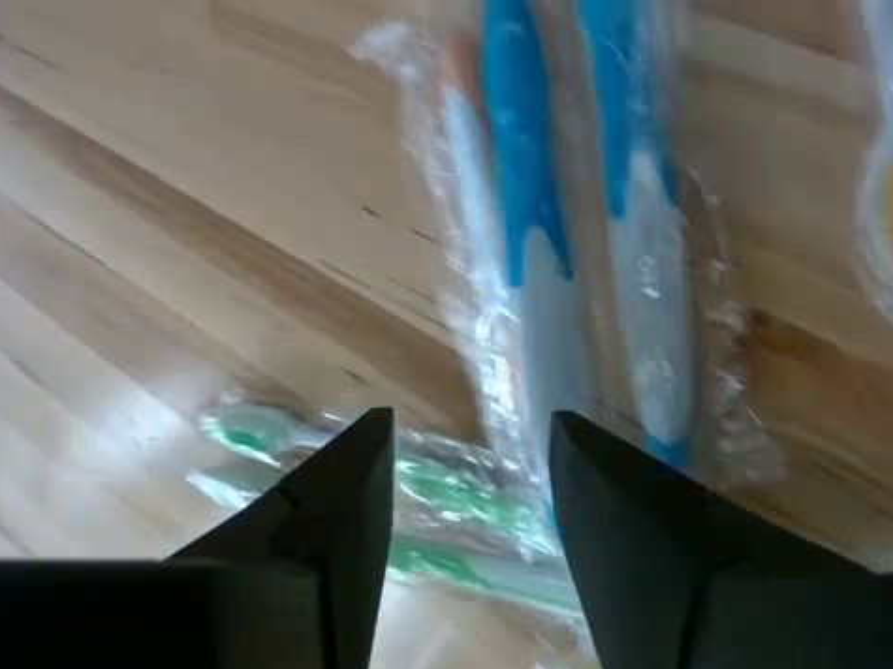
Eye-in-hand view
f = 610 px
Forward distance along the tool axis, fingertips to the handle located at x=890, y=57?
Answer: 9 millimetres
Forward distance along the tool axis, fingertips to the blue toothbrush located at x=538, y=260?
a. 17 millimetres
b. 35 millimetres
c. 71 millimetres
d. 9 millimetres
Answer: b. 35 millimetres
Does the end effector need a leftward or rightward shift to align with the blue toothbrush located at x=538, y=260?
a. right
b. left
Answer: a. right
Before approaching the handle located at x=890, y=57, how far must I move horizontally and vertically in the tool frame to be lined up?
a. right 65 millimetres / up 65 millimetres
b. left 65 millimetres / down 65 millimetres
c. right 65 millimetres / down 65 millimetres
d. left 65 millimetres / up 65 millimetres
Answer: a. right 65 millimetres / up 65 millimetres
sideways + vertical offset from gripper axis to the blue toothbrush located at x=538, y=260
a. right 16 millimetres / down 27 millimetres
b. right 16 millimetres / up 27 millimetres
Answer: b. right 16 millimetres / up 27 millimetres
